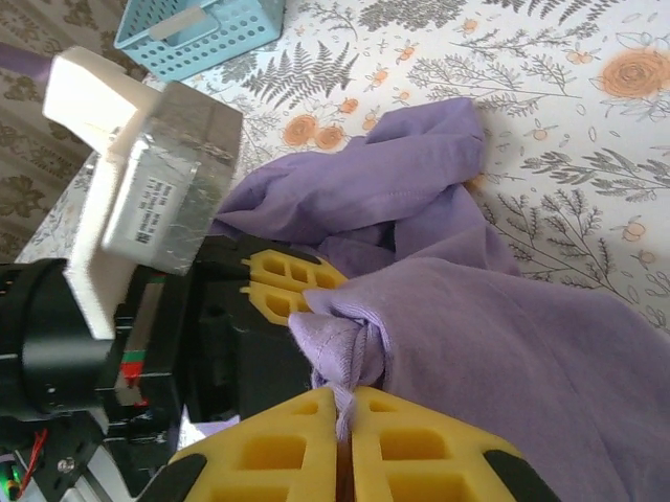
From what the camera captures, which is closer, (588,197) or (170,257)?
(170,257)

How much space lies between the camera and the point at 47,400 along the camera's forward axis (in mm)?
138

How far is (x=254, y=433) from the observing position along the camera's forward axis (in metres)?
0.071

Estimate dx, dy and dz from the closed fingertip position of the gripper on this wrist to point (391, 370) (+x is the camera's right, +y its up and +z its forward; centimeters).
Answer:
(1.3, 0.4, 1.4)

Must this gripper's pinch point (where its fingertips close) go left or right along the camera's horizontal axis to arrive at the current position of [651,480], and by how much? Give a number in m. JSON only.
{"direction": "right", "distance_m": 0.143}

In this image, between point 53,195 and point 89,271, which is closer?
point 89,271

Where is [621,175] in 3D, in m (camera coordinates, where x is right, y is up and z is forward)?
(0.194, 0.052, 0.277)

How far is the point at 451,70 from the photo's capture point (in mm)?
376

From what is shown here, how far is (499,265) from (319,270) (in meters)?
0.132

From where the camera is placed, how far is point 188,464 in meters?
0.061

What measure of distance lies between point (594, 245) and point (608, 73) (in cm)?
14.4

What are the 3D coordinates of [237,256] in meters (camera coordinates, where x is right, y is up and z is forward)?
(-0.040, -0.002, 0.164)

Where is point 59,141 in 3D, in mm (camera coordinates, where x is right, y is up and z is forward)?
(-438, 171, 635)

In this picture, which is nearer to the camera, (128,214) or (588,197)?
(128,214)

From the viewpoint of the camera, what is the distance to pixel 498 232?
0.297 meters

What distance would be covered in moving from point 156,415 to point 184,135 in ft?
0.272

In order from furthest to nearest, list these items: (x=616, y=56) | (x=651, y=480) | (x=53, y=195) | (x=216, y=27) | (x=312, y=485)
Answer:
(x=53, y=195) → (x=216, y=27) → (x=616, y=56) → (x=651, y=480) → (x=312, y=485)

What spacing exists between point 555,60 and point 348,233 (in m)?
0.225

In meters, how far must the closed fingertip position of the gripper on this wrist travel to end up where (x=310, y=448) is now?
0.028

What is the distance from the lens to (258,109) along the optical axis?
0.475 metres

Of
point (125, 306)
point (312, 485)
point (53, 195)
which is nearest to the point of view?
point (312, 485)

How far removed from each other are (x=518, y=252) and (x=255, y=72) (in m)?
0.388

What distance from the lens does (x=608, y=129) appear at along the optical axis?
11.51 inches

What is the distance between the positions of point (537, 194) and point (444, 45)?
0.619 ft

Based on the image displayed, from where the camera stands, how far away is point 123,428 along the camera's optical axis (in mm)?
122

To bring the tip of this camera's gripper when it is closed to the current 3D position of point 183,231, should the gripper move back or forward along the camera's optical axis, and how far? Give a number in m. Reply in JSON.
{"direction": "forward", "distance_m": 0.024}

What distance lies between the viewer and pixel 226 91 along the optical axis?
0.517 metres
